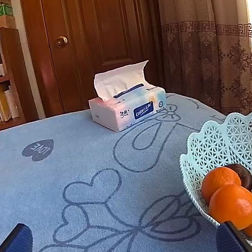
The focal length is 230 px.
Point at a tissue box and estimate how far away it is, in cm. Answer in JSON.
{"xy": [128, 108], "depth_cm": 39.7}
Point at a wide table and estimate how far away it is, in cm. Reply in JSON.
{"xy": [59, 211], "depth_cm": 25.2}
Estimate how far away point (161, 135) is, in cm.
36.4
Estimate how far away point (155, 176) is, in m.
0.282
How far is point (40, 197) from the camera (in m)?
0.276
